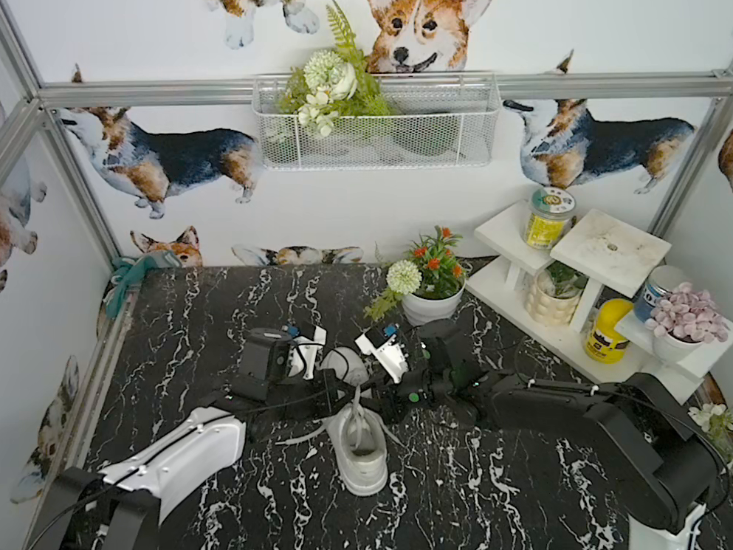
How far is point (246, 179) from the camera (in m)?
1.102
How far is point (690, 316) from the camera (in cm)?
80.4
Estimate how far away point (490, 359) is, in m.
1.079
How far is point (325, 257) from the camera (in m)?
1.263
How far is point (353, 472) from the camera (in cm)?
84.6
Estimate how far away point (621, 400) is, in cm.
57.0
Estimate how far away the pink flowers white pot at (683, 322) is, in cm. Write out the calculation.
Endpoints: (668, 292), (698, 352)
Physical span ≈ 9.9 cm
Span in the image = sqrt((698 - 668)^2 + (352 - 292)^2) = 67 px
Focal length ≈ 550 px
Depth = focal length * physical span / span in the image = 550 * 9.9 / 67 = 81.3 cm
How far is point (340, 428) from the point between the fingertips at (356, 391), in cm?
6.7
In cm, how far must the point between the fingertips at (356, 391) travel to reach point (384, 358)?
8.1
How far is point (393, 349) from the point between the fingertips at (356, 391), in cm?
9.6
